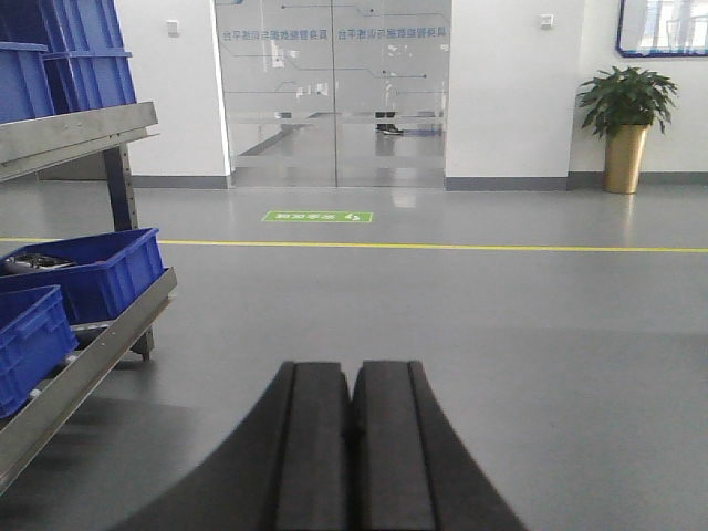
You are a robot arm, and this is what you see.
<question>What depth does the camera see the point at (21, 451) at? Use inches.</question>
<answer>It's roughly 42.5 in from the lens.</answer>
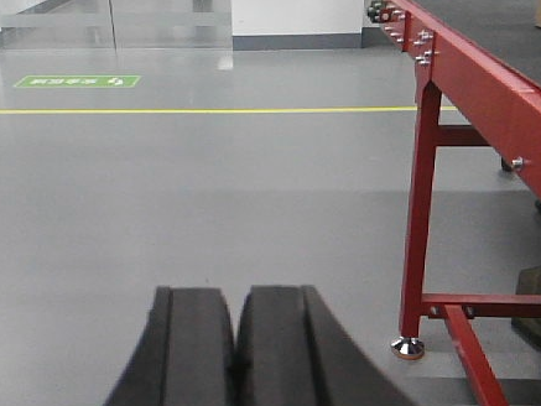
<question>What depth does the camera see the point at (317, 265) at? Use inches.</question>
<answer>It's roughly 71.6 in from the lens.</answer>
